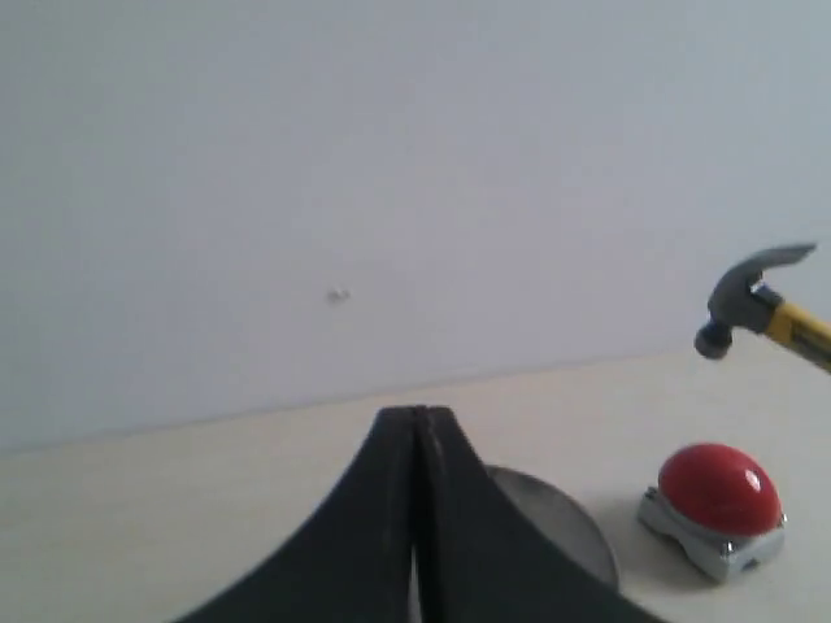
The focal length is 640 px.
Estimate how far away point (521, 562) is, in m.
0.069
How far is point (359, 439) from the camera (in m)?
0.652
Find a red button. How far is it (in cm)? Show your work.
Position in the image: (710, 483)
Opposite edges: (704, 525), (741, 452)
Size in pixels = sqrt((741 - 704)**2 + (525 - 452)**2) = 82 px
Actual size ~ 6.6 cm
Depth = focal length * actual size / size in pixels = 640 * 6.6 / 82 = 51.5 cm
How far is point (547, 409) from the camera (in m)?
0.705
